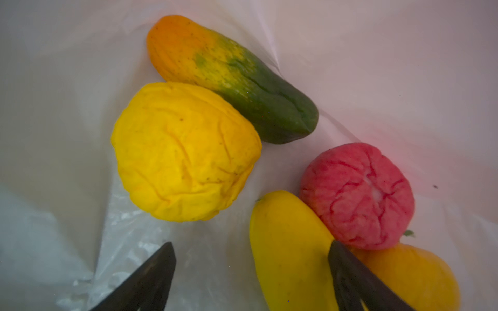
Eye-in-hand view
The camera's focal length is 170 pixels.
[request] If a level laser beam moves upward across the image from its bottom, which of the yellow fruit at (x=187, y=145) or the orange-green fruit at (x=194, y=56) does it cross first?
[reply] the yellow fruit
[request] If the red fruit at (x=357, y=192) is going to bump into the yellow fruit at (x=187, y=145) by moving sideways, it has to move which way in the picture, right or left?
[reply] left
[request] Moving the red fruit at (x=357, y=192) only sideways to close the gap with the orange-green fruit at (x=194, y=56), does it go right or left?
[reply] left
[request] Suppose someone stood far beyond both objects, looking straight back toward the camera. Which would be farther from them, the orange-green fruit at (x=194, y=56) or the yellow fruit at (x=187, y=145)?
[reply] the yellow fruit
